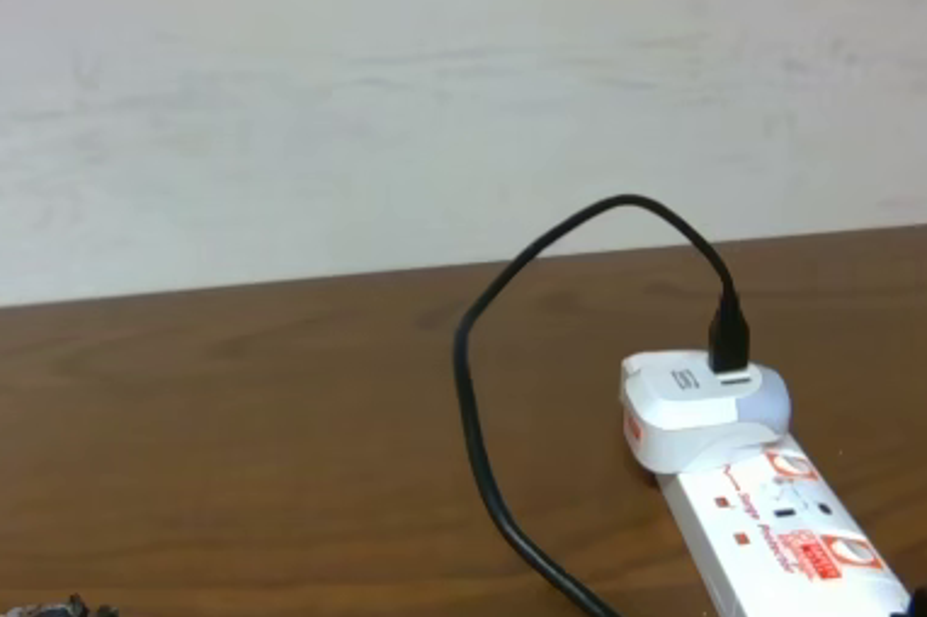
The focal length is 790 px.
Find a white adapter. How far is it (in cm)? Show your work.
Pixel: (700, 414)
Opposite edges: (625, 415), (790, 404)
Apparent size = √((790 − 625)² + (415 − 404)²) = 165 px
Real size ≈ 7.1 cm
Depth = focal length × real size ÷ apparent size = 790 × 7.1 ÷ 165 = 34.0 cm
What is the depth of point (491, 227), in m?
0.613
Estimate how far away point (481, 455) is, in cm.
40.1
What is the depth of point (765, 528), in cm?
31.2
